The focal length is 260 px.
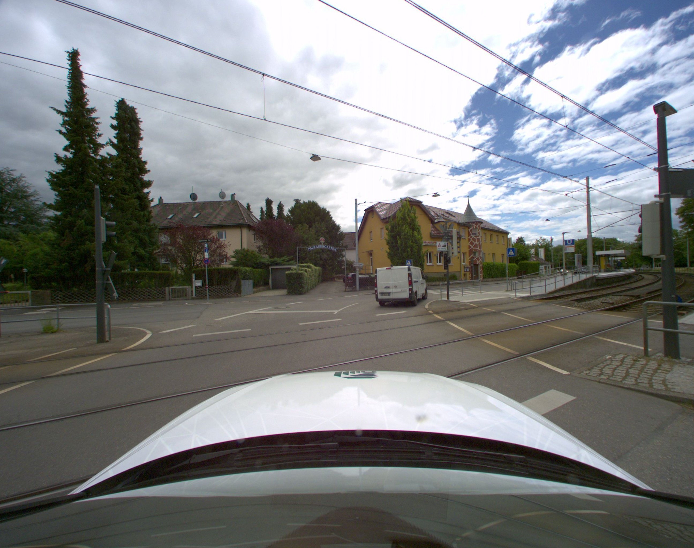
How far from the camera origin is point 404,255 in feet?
88.6

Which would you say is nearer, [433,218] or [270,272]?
[270,272]

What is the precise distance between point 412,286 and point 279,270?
18182mm

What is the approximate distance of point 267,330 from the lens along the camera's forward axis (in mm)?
7584

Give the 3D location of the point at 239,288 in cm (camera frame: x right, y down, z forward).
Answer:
(-876, 124, 2029)

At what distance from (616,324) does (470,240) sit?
3033 cm

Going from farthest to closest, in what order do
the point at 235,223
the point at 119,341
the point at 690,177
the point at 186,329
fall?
the point at 235,223, the point at 186,329, the point at 119,341, the point at 690,177

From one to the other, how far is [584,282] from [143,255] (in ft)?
113

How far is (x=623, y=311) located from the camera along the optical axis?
34.6ft

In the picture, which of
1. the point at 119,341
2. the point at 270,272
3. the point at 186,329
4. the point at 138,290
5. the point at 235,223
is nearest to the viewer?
the point at 119,341

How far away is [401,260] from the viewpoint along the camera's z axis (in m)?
27.6

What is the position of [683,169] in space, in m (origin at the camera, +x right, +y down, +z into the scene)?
(5.71, -1.74, 4.47)

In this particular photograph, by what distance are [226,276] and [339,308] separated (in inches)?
480

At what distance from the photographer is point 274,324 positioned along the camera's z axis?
335 inches

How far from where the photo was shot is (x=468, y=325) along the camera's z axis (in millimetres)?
7308

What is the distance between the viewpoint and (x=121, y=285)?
17.5 m

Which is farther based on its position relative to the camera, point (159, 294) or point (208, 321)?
point (159, 294)

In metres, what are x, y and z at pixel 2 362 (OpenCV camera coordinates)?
(-6.81, 1.72, 5.06)

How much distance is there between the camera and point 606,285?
23.5 meters

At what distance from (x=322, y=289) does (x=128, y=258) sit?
15705mm

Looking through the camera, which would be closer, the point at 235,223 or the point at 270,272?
the point at 270,272

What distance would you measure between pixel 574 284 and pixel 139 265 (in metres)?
32.5

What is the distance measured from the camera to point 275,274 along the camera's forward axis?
88.5 ft
